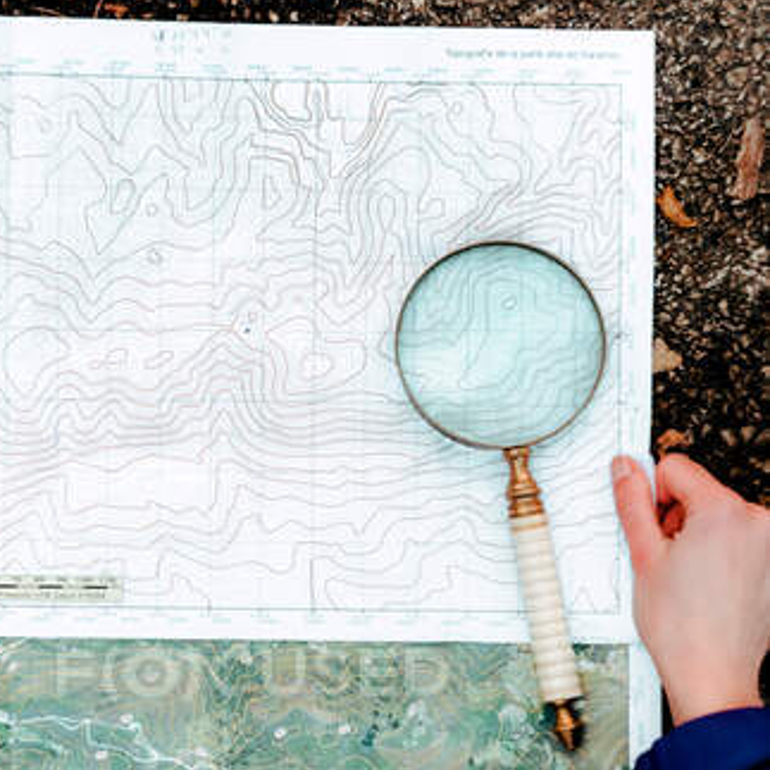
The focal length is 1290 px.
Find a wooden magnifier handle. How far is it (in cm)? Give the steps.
Pixel: (542, 597)
Endpoints: (516, 449), (570, 747)
Span in pixels = √((570 - 516)² + (747 - 449)²) = 303 px
Actual span ≈ 14.7 cm
Distance = focal length · actual span / span in pixels = 1290 · 14.7 / 303 = 62.6 cm
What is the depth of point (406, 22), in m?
0.646
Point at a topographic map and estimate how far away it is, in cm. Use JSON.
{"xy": [210, 523], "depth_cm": 64.4}
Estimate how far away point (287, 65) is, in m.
0.642
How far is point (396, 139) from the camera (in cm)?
64.1
